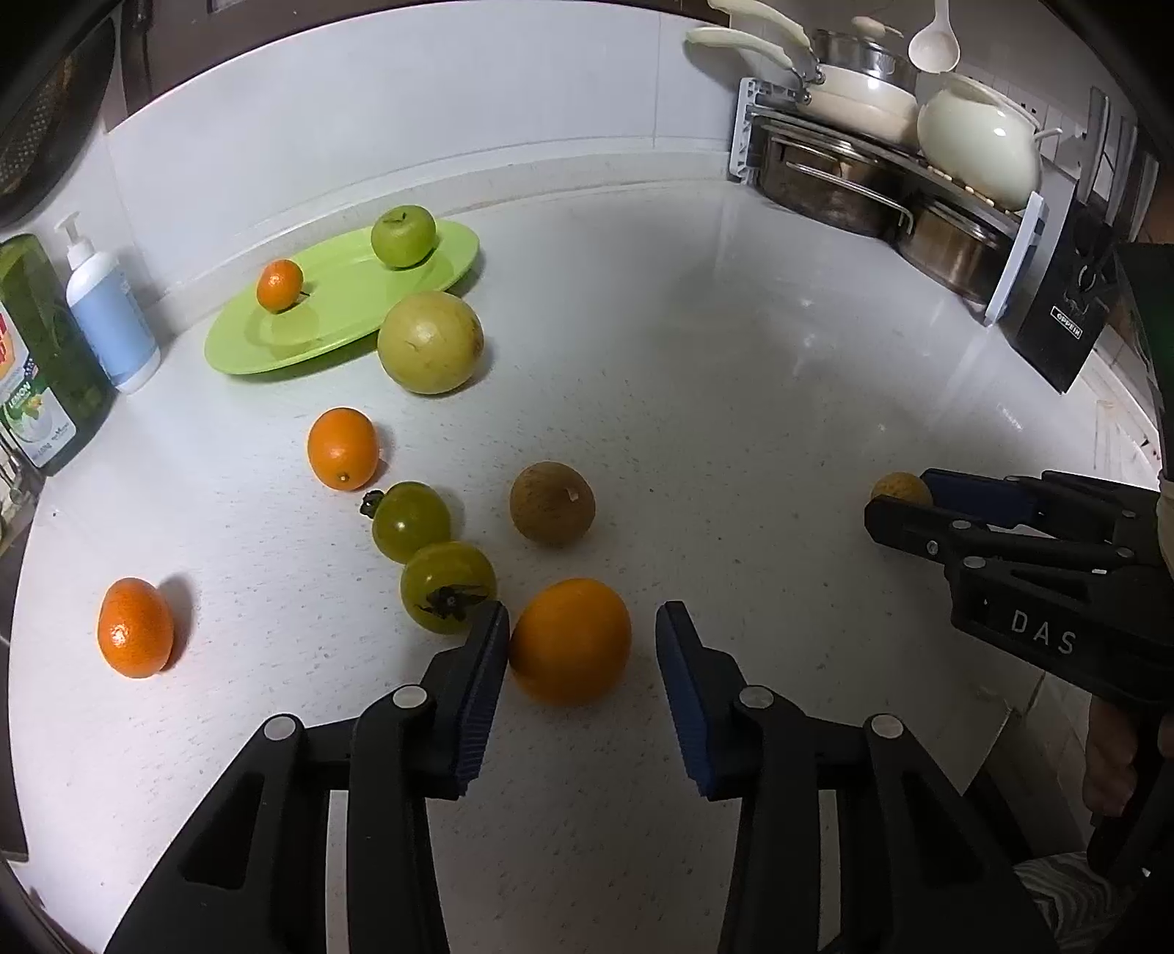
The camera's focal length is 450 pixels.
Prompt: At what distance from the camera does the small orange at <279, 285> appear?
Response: approx. 24.9 cm

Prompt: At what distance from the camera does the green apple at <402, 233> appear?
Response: approx. 26.2 cm

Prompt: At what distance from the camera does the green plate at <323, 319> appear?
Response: approx. 25.7 cm

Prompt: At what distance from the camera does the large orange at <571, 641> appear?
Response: approx. 10.4 cm

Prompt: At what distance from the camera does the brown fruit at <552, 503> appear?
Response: approx. 14.4 cm

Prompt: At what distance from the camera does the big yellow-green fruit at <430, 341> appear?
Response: approx. 17.8 cm

